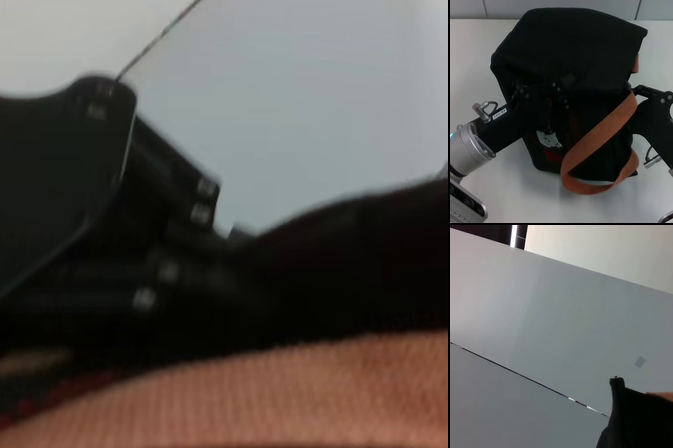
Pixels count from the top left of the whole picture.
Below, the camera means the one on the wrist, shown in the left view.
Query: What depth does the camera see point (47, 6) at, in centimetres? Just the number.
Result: 78.8
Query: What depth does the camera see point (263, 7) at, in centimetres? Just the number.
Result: 87.0
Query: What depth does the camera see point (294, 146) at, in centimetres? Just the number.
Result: 73.5
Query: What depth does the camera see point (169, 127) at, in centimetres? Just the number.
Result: 80.4
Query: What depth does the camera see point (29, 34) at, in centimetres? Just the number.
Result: 78.7
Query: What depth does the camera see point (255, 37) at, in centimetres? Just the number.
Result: 84.5
